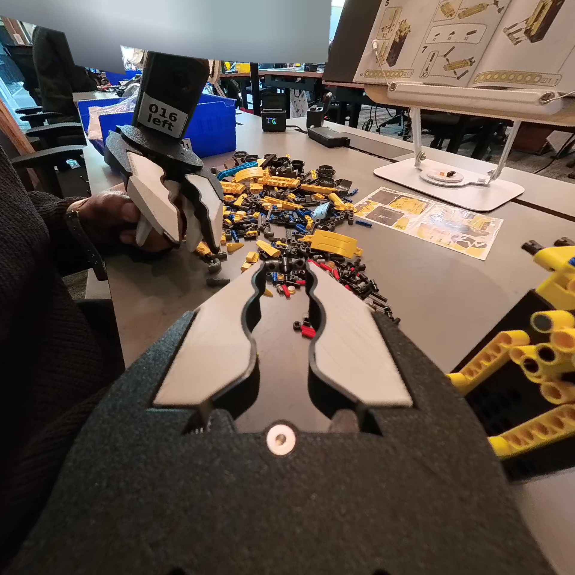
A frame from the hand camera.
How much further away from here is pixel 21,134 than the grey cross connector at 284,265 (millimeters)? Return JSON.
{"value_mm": 1190}

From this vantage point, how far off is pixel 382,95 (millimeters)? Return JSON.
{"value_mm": 401}

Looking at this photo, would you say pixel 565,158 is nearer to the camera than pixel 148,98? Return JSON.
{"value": false}

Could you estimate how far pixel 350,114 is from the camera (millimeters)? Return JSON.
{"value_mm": 2325}

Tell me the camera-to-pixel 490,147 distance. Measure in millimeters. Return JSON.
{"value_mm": 2868}

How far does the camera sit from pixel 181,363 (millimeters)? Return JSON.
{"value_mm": 73}

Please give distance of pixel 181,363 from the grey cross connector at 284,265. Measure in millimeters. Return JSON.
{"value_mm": 90}

